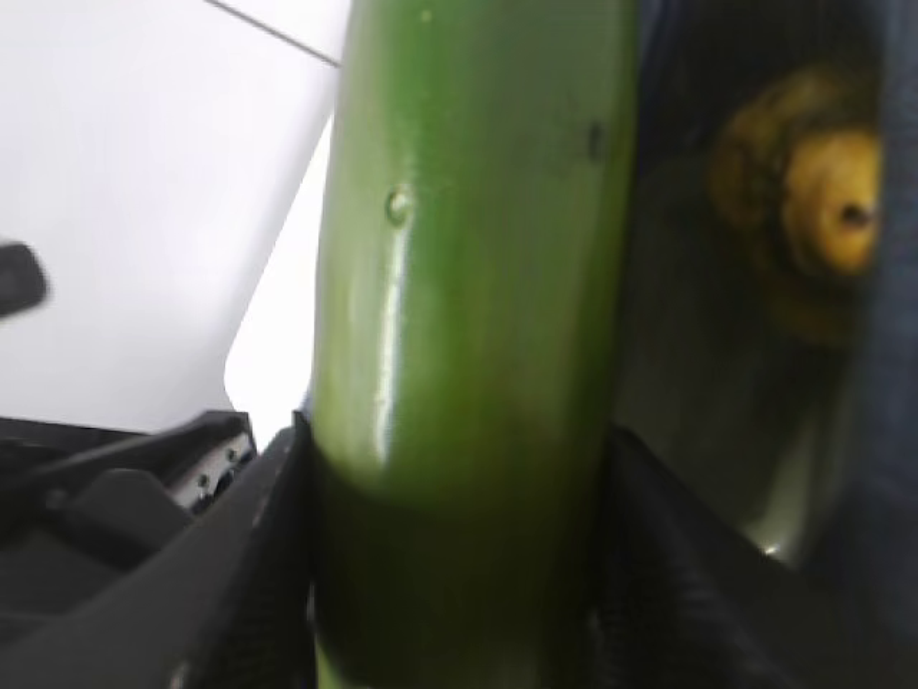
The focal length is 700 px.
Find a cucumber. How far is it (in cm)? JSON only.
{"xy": [459, 287], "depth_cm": 8.6}
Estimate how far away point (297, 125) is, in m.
0.65
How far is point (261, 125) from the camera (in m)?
0.63
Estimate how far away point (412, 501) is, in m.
0.09
